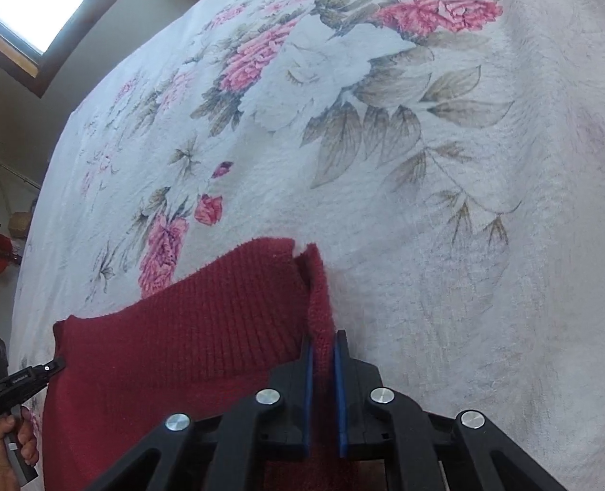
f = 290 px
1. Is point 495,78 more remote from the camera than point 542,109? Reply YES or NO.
YES
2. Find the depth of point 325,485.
82 mm
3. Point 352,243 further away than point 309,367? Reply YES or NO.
YES
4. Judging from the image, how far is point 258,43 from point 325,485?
415 mm
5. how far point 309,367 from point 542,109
164 mm
